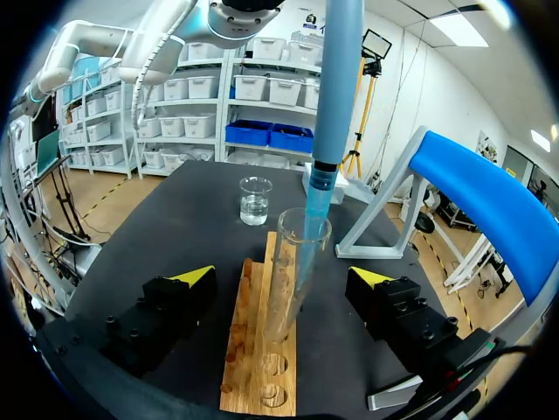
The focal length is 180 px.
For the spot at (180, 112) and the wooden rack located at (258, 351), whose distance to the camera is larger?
The spot at (180, 112) sits farther back.
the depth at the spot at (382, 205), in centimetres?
About 27.2 centimetres.
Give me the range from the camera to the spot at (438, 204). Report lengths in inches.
Somewhere near 84.7 inches.
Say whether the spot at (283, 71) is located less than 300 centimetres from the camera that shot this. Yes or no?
Yes
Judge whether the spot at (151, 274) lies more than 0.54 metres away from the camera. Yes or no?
No
